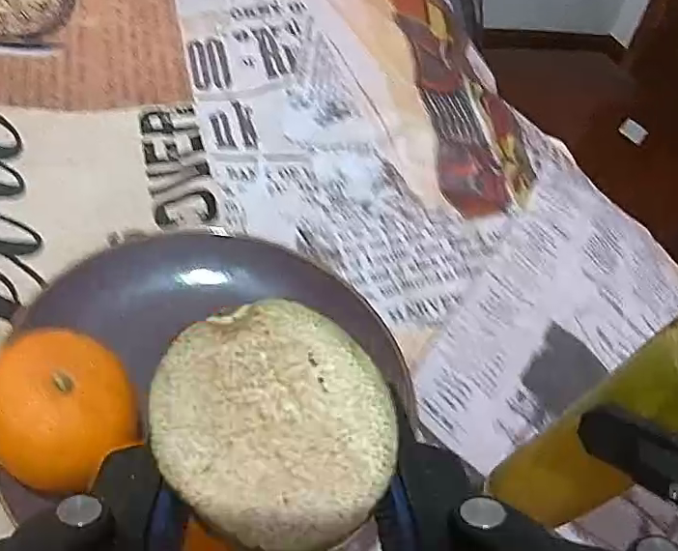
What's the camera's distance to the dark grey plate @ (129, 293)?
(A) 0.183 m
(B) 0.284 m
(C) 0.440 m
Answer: B
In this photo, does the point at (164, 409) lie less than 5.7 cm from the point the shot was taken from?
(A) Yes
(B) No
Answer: B
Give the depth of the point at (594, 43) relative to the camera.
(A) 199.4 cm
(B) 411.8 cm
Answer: A
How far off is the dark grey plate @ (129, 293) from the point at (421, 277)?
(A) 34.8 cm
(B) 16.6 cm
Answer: B
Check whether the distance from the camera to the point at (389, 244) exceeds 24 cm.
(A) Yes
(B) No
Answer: A
